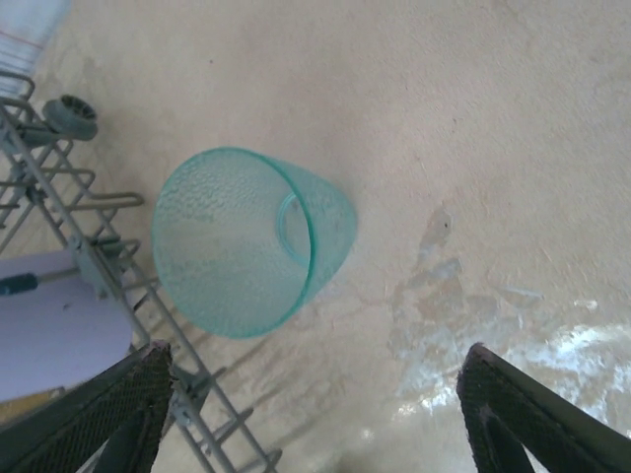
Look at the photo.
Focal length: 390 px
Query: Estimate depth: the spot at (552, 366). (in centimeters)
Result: 20.1 cm
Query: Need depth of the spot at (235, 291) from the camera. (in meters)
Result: 0.191 m
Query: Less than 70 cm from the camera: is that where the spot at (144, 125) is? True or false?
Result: true
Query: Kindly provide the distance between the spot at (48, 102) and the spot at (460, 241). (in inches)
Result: 11.5 in
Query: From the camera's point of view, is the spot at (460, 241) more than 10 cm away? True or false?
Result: true
